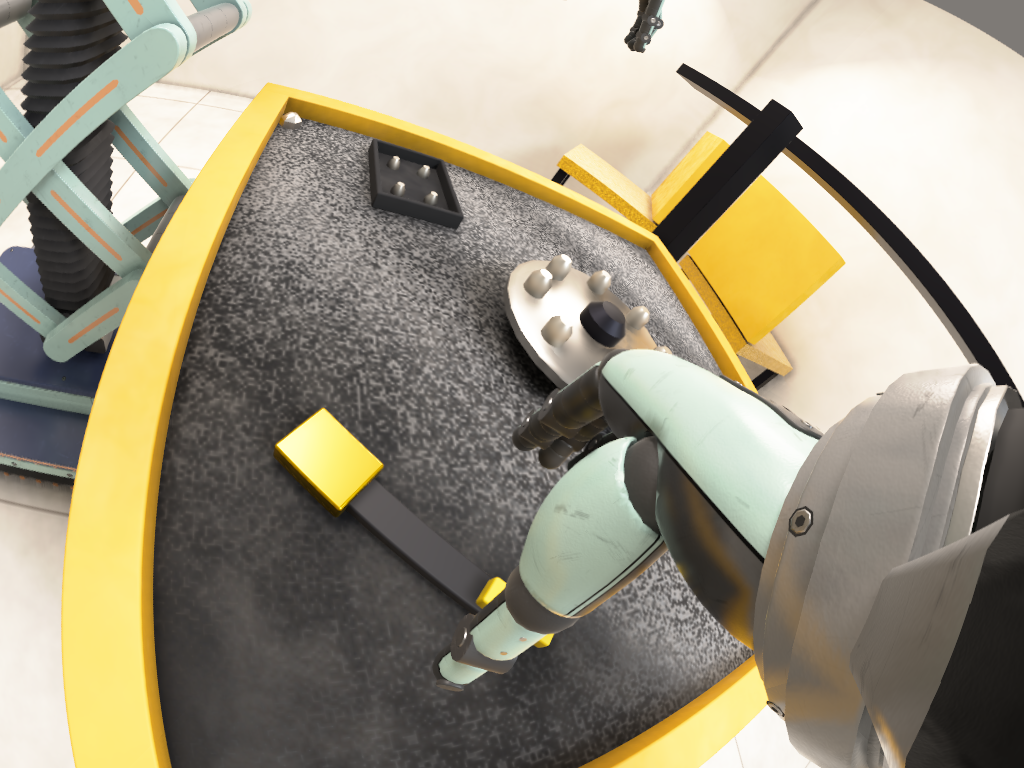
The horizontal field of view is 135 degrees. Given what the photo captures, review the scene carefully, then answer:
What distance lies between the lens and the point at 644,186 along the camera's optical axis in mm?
2583

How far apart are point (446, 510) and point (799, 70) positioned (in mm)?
2874

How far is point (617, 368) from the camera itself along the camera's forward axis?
0.121m

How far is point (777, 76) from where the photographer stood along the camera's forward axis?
176.0 centimetres

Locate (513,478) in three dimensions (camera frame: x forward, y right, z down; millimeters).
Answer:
(294, 1, 65)

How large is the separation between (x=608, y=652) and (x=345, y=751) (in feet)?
0.576

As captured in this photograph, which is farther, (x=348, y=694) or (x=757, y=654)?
(x=348, y=694)

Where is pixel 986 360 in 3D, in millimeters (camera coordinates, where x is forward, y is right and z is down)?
(394, 766, -38)

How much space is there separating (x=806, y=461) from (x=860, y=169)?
2.368 meters

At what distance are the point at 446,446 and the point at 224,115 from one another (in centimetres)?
201.5

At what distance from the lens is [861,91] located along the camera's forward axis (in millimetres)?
1341

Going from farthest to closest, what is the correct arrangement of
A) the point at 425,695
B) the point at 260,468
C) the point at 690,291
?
the point at 690,291
the point at 260,468
the point at 425,695

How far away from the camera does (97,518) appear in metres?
0.119

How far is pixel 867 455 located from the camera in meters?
0.038

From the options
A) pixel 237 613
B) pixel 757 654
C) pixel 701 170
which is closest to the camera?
pixel 757 654

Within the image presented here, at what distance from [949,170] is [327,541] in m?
2.406

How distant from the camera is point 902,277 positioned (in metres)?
1.286

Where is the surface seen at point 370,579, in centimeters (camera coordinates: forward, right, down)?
(20.1, -7.4, 10.2)

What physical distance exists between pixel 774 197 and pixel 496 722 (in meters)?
1.806

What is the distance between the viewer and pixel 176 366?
19.1 cm

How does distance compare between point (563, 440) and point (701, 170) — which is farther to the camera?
point (701, 170)

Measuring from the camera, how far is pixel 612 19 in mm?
1609

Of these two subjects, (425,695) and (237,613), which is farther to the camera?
(425,695)
